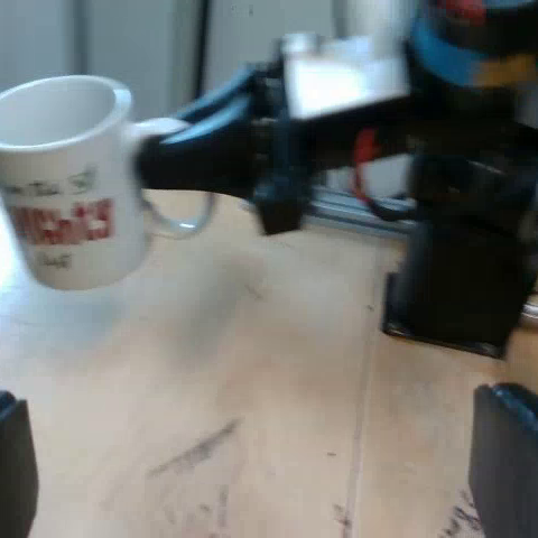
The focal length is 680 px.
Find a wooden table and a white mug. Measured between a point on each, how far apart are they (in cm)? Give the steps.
Wooden table: pixel (242, 382), depth ~ 46.2 cm
White mug: pixel (68, 185), depth ~ 34.2 cm
Gap in the image plane ~ 14.6 cm
Depth gap = 46.2 - 34.2 = 12.0 cm
Total distance = sqrt(gap in the image plane**2 + depth gap**2) = sqrt(14.6**2 + 12.0**2) = 18.9 cm
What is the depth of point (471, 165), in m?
0.384
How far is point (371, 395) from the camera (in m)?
0.465
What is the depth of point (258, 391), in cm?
45.7
